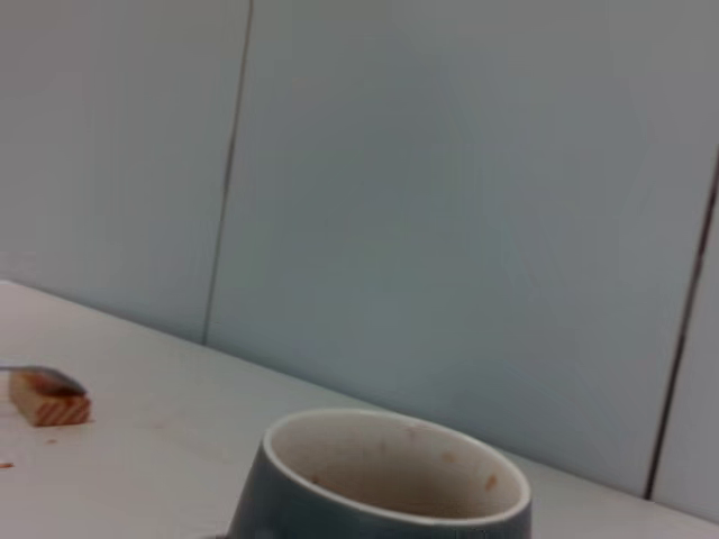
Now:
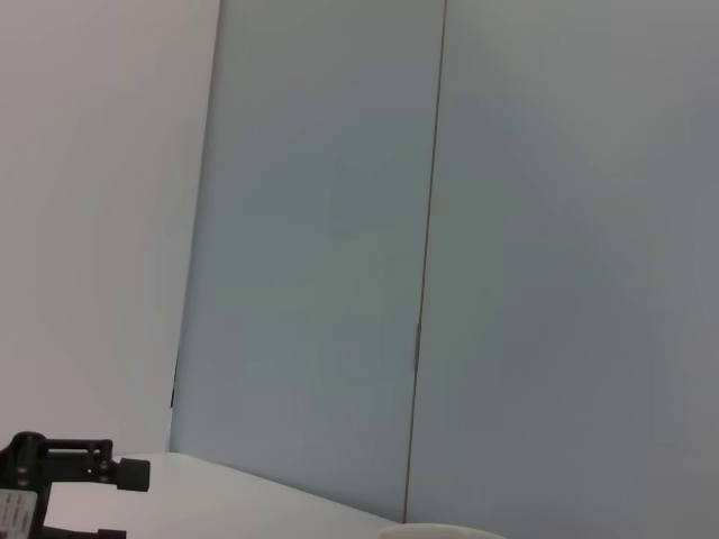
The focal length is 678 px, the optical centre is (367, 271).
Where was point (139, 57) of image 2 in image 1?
out of view
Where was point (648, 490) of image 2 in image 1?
[448, 317]
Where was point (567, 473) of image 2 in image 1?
[373, 298]
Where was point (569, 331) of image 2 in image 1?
[393, 152]
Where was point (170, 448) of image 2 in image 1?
out of view
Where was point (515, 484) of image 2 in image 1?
[319, 308]
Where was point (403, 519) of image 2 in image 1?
[204, 338]
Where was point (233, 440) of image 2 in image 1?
[15, 251]
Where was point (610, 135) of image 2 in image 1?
out of view
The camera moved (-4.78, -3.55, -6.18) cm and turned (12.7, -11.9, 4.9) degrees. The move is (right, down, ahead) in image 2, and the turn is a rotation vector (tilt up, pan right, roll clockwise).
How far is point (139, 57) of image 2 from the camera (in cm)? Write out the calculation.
Match in image 1: out of view, so can't triangulate
Depth ≈ 90.2 cm
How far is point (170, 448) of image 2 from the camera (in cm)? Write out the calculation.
Match in image 1: out of view, so can't triangulate
Depth ≈ 93.6 cm
